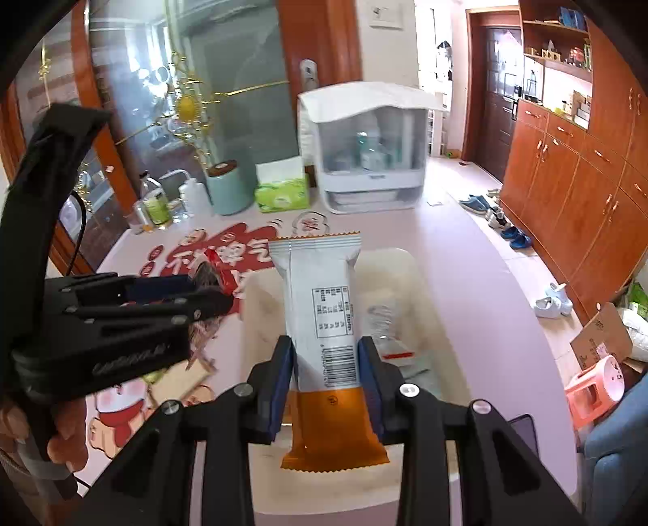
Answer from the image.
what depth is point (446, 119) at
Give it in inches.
91.4 in

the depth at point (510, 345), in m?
0.309 m

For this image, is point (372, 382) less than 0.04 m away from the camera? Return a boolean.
False

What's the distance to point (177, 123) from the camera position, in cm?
51.6 cm

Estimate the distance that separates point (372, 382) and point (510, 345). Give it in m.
0.366 m

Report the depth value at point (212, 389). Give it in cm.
31.9 cm

